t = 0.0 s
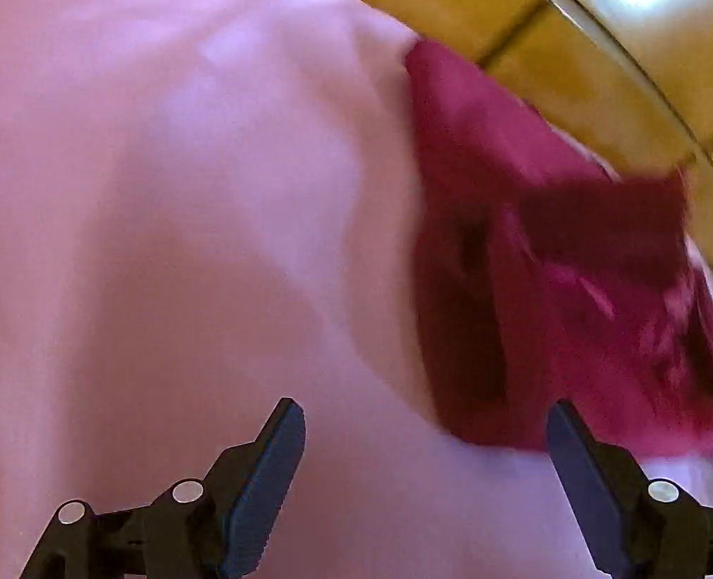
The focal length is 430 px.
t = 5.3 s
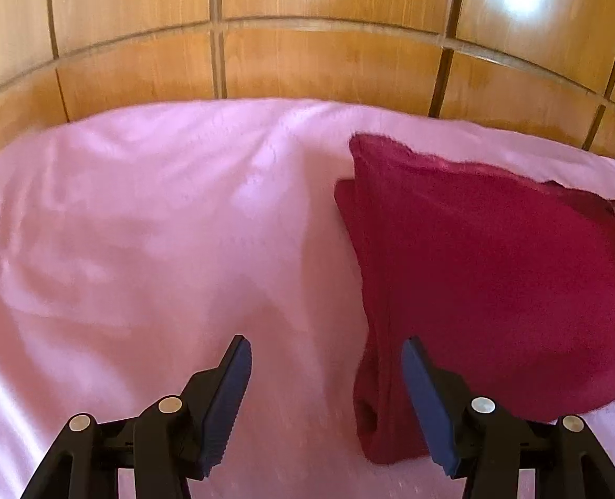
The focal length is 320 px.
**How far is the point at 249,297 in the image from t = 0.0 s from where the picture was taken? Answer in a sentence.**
From where the picture was taken, the point at 249,297 in the image from t = 0.0 s is about 0.147 meters away.

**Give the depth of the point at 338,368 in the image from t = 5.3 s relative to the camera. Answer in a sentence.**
The point at 338,368 in the image from t = 5.3 s is at a depth of 0.169 meters.

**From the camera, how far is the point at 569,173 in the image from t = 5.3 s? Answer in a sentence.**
In camera coordinates, the point at 569,173 in the image from t = 5.3 s has a depth of 0.365 meters.

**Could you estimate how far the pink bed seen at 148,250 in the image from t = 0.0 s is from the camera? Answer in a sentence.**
From the lens, the pink bed seen at 148,250 in the image from t = 0.0 s is about 0.135 meters away.

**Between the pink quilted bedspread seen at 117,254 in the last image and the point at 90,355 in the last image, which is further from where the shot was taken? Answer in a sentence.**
For the point at 90,355 in the last image versus the pink quilted bedspread seen at 117,254 in the last image, the deeper object is the pink quilted bedspread seen at 117,254 in the last image.

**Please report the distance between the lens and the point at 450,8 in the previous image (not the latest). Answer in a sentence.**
The depth of the point at 450,8 in the previous image (not the latest) is 0.412 meters.

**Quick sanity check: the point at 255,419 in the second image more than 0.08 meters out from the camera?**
Yes.

